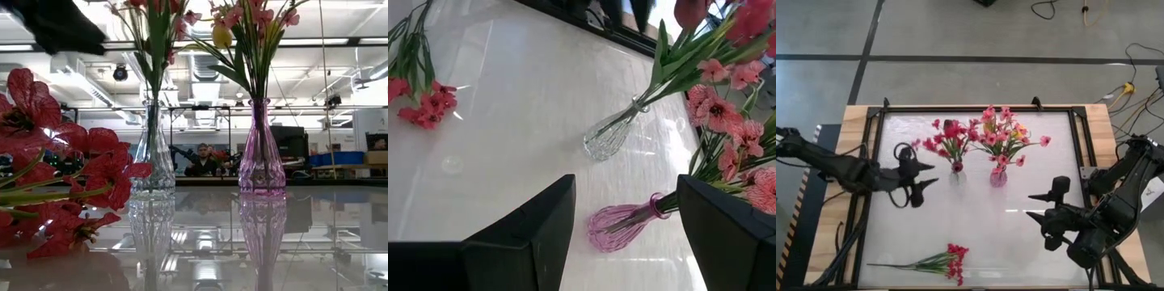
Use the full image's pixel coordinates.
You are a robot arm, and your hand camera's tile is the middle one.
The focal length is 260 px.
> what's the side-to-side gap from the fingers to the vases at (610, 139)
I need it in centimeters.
left: 1.2 cm
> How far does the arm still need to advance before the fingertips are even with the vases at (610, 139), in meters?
approximately 0.366 m
